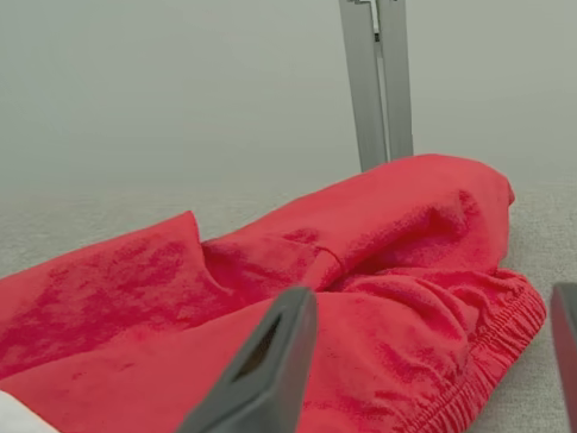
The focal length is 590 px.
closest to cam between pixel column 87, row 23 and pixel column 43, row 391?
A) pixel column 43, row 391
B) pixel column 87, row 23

A

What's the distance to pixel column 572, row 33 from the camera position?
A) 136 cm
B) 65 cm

B

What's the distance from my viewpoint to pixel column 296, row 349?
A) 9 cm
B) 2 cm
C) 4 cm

A

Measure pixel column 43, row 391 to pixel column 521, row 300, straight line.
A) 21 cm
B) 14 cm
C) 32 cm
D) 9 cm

A

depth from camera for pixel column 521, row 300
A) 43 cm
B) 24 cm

B

